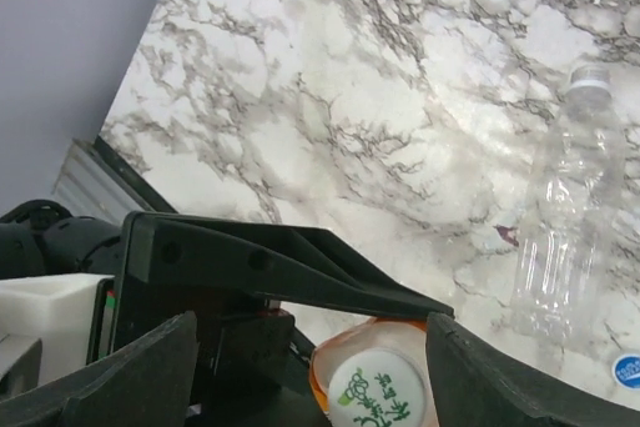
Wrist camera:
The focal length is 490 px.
Q1. The bottle seen at (578, 171) — real length?
A1. Approximately 21.9 cm.

Q2. Estimate the camera's range to the bottle seen at (578, 171).
A2. Depth: 39.6 cm.

